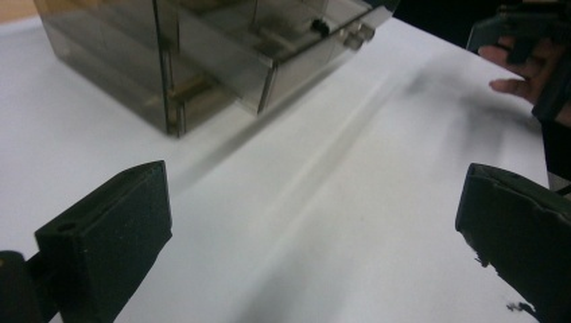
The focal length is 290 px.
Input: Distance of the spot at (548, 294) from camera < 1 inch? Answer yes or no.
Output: no
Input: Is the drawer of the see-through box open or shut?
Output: The drawer is open.
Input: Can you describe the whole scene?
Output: A smoky, see-through container with a drawer sits on a white surface near the top of the view. Two dark gripper jaws come in from the lower left and right edges. At the upper right, a hand can be seen next to a dark object, with a dark area behind it.
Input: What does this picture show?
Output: A gripper's dark jaws are held over a white surface, with a smoky see-through box that has a drawer near the top.
